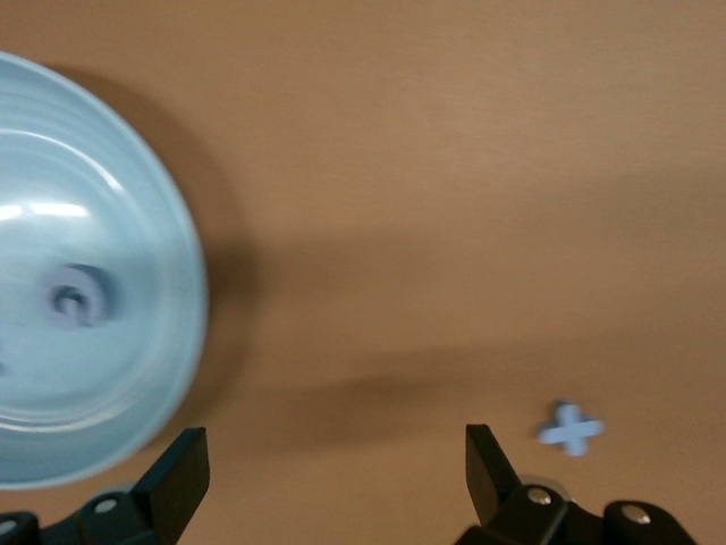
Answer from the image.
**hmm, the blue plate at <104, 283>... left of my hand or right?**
left

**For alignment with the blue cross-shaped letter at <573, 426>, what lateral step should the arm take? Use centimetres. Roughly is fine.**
12 to the right

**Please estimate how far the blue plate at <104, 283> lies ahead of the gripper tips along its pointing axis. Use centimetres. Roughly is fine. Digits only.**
5

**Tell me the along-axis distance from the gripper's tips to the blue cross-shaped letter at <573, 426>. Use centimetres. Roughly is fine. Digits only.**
6

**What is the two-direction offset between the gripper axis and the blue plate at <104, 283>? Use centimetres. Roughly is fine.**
11 to the left and 5 up

